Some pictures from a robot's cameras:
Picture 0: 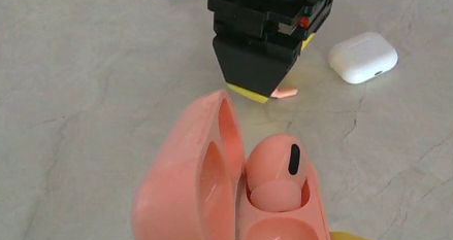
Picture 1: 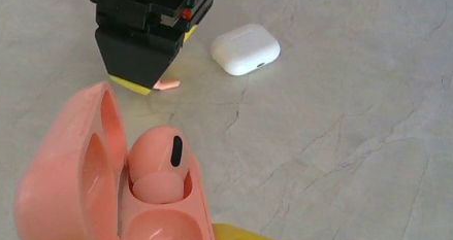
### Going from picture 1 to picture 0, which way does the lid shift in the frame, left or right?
right

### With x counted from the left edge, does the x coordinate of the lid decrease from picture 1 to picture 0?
no

